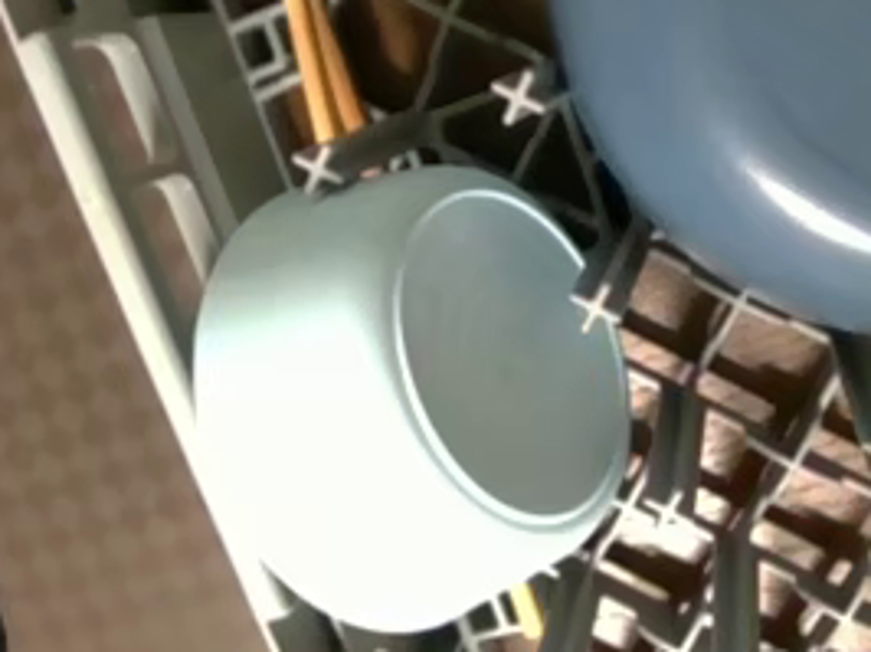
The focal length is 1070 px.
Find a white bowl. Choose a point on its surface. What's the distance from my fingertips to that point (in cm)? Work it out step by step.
Where the fingertips would meet: at (525, 640), depth ≈ 9.5 cm
White bowl: at (410, 388), depth ≈ 22.2 cm
Ahead = object depth - fingertip depth = 22.2 - 9.5 = 12.7 cm
Right of the fingertips ≈ -2.4 cm
Down from the fingertips ≈ -0.6 cm
Straight-line distance = √(ahead² + right² + down²) = √(12.7² + (-2.4)² + (-0.6)²) = 12.9 cm
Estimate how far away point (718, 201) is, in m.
0.237
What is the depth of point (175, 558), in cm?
39.4
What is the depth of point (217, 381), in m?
0.234
